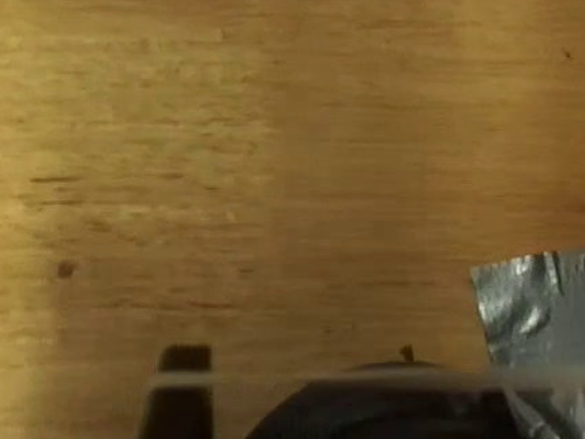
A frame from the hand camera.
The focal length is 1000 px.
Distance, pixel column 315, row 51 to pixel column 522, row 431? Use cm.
11.4 cm
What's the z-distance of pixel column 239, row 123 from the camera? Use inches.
Somewhere near 10.5 in.
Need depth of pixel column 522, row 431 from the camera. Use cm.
About 25.7 cm.
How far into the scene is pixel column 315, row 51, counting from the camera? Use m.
0.270 m, roughly.
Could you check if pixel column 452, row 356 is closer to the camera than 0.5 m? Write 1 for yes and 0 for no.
1
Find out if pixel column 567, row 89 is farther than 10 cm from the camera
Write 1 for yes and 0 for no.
1
